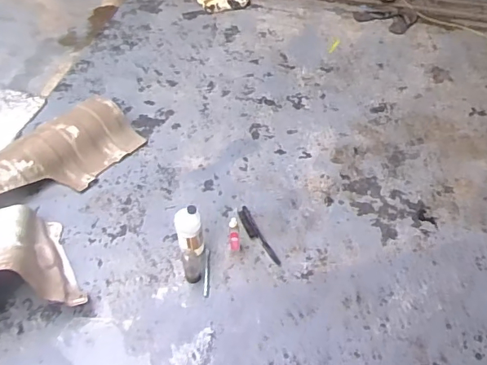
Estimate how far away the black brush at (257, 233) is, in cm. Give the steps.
Edges: (242, 206), (279, 266)
True span across the line of sight ≈ 25.6 cm
Span in the image = √((279 - 242)² + (266 - 206)²) = 70 px
Focal length ≈ 490 px
Depth = focal length × true span / span in the image = 490 × 25.6 / 70 = 179.2 cm
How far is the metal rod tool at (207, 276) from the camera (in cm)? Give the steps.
Edges: (208, 249), (206, 297)
True span across the line of sight ≈ 16.6 cm
Span in the image = √((208 - 206)² + (297 - 249)²) = 48 px
Depth = focal length × true span / span in the image = 490 × 16.6 / 48 = 169.5 cm
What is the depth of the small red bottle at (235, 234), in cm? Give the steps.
Edges: (232, 217), (235, 251)
True span across the line of sight ≈ 12.0 cm
Span in the image = √((235 - 232)² + (251 - 217)²) = 34 px
Depth = focal length × true span / span in the image = 490 × 12.0 / 34 = 172.9 cm
